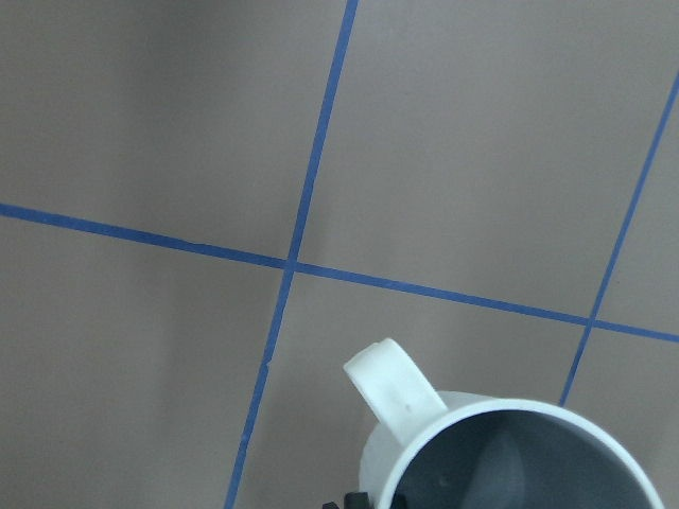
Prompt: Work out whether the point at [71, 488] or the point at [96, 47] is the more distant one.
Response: The point at [71, 488].

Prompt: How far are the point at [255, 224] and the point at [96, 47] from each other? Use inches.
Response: About 7.5 in.

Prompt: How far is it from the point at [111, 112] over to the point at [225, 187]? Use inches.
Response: About 4.3 in.

